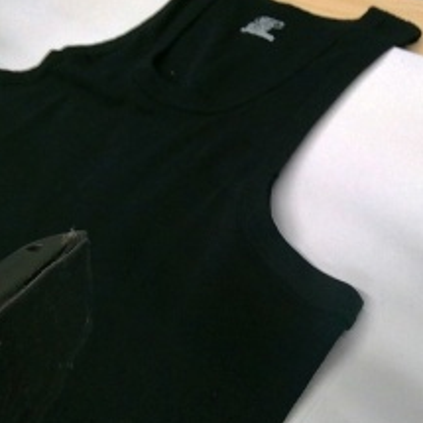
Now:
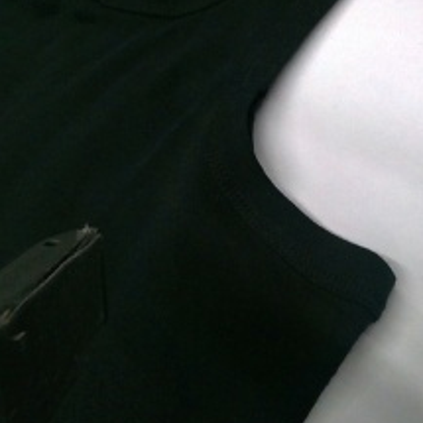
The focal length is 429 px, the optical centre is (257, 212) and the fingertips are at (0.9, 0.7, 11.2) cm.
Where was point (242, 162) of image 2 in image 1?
[264, 223]
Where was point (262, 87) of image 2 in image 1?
[276, 169]
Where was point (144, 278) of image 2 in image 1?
[194, 300]
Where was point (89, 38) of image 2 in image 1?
[148, 126]
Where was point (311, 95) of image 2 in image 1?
[310, 177]
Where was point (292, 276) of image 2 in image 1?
[295, 299]
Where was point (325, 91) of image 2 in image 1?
[319, 174]
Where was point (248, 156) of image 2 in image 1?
[268, 219]
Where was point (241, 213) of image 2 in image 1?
[262, 257]
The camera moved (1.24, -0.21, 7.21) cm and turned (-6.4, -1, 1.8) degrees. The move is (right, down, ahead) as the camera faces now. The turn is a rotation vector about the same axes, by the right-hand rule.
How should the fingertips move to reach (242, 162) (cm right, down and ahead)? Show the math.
Same point in image 1: (264, 223)
Lens distortion: small
Without the rotation = (264, 223) rotated by (6.4, 1, -1.8) degrees = (271, 175)
Shift in x = 271 - 242 = 29 px
Pixels from centre = 271 - 257 = 14 px
Depth = (focal length · move right - pixels from centre · move ahead) / shift = (429 · 1.24 - 14 · 7.21) / 29 = (531.96 - 100.94) / 29 = 431.02 / 29 = 14.9 cm
Right of the camera = (x - centre x) · depth / focal length = (242 - 257) · 14.9 / 429 = -0.5 cm
Down from the camera = (y - centre y) · depth / focal length = (162 - 212) · 14.9 / 429 = -1.7 cm
From the fingertips = (right, down, depth) - fingertips = (-0.5, -1.7, 14.9) - (0.9, 0.7, 11.2) = (-1.4, -2.4, 3.7) cm
Is that point where the fingertips would close? no
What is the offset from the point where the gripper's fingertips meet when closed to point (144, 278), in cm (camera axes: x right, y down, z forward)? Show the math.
Same point in image 1: (194, 300)
Lens distortion: small
Without the rotation = (194, 300) rotated by (6.4, 1, -1.8) degrees = (205, 253)
Shift in x = 205 - 144 = 61 px
Pixels from centre = 205 - 257 = -52 px
Depth = (focal length · move right - pixels from centre · move ahead) / shift = (429 · 1.24 - (-52) · 7.21) / 61 = (531.96 - (-374.92)) / 61 = 906.88 / 61 = 14.9 cm
Right of the camera = (x - centre x) · depth / focal length = (144 - 257) · 14.9 / 429 = -3.9 cm
Down from the camera = (y - centre y) · depth / focal length = (278 - 212) · 14.9 / 429 = 2.3 cm
From the fingertips = (right, down, depth) - fingertips = (-3.9, 2.3, 14.9) - (0.9, 0.7, 11.2) = (-4.8, 1.6, 3.7) cm
Is that point where the fingertips would close? no
